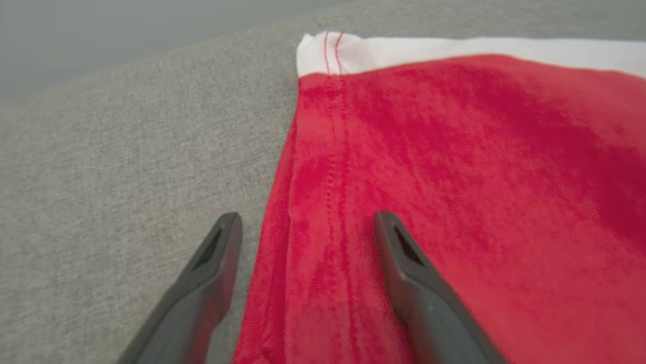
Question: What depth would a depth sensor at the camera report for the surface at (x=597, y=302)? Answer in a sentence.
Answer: The camera sees the surface at (x=597, y=302) at a depth of 89 mm.

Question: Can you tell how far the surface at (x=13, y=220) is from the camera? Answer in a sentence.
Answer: The distance between the camera and the surface at (x=13, y=220) comes out to 110 mm.

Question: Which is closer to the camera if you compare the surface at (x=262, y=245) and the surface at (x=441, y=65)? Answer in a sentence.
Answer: Of the two, the surface at (x=262, y=245) and the surface at (x=441, y=65), the one nearest the camera is the surface at (x=262, y=245).

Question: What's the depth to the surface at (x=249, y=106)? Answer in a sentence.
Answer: Looking through the camera, the surface at (x=249, y=106) is about 137 mm away.

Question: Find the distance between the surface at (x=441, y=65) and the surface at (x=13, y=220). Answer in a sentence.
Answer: The 3D distance between the surface at (x=441, y=65) and the surface at (x=13, y=220) comes to 171 mm.

